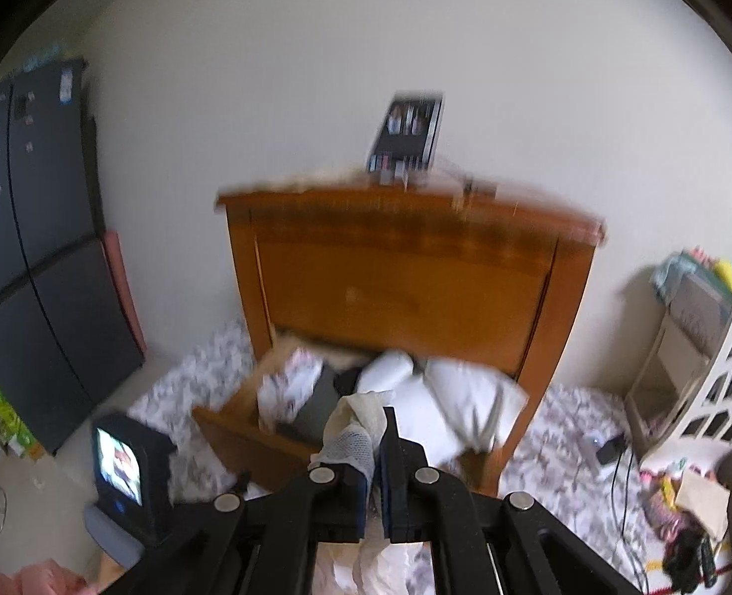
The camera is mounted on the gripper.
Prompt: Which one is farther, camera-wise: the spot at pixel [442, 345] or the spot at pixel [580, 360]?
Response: The spot at pixel [580, 360]

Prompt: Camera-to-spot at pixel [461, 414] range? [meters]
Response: Approx. 0.348 m

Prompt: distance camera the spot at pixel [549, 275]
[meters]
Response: Approx. 0.293 m

